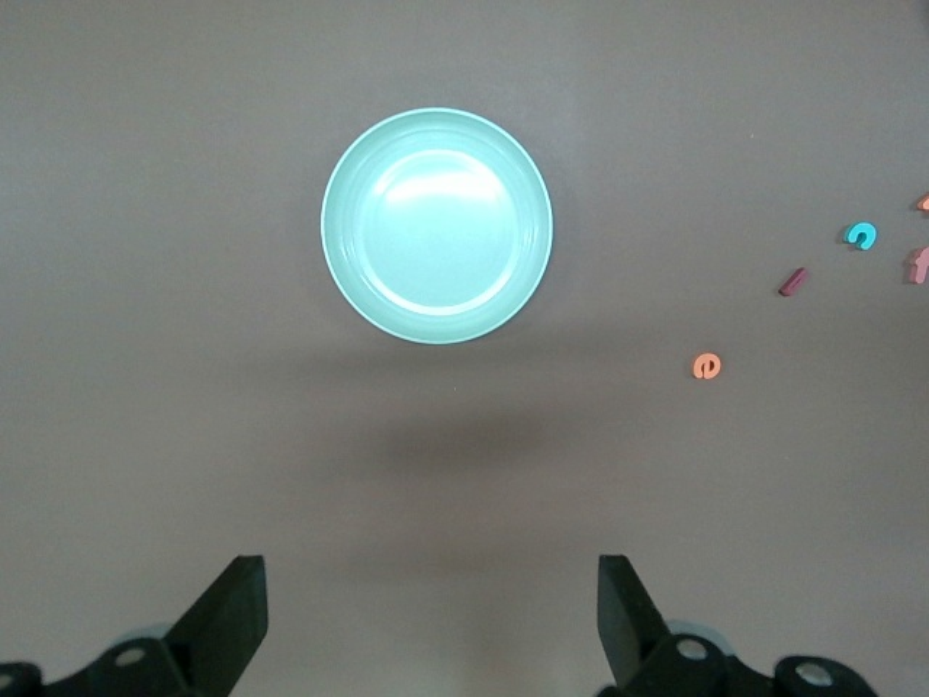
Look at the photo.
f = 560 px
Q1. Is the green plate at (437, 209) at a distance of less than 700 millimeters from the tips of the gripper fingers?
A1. yes

